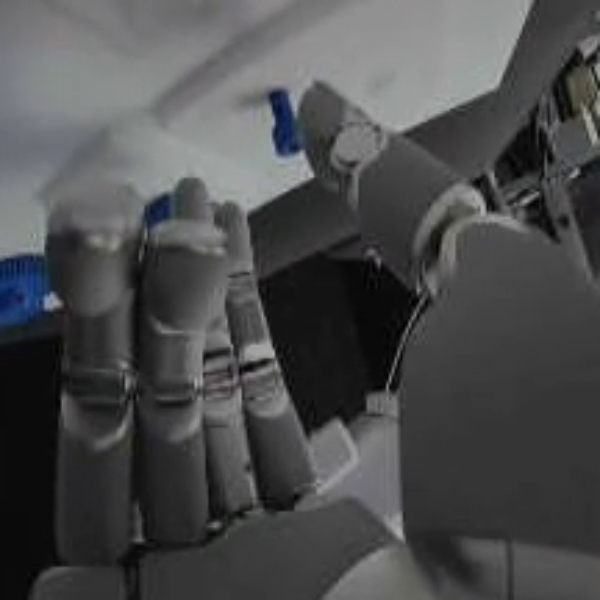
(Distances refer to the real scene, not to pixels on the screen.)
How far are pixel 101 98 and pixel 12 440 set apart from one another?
763 millimetres

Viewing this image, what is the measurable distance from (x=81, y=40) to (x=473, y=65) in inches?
7.86

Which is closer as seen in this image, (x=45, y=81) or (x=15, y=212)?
(x=45, y=81)

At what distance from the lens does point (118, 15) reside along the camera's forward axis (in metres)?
0.082

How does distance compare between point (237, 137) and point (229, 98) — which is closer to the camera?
point (229, 98)

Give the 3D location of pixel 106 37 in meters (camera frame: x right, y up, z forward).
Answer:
(-0.055, 0.058, 0.087)

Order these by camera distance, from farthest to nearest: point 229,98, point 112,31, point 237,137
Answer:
point 237,137
point 229,98
point 112,31

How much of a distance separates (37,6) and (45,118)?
4.2cm

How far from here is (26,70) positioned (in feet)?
0.267

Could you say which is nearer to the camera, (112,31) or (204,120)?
(112,31)

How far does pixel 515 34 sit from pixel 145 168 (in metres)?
0.201

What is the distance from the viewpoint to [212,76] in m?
0.119

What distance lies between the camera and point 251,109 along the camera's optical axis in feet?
0.484

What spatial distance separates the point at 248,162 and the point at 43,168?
0.107m

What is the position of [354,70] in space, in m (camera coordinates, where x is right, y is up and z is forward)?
(0.022, 0.078, 0.147)

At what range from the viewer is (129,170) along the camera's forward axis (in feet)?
0.510

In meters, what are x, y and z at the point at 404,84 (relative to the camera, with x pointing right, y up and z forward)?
(0.054, 0.092, 0.180)

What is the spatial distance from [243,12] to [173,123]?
47mm

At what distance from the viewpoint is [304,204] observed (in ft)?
1.157

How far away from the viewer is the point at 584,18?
16.5cm

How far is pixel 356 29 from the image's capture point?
118mm

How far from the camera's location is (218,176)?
0.200 m

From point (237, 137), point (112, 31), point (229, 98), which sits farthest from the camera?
point (237, 137)
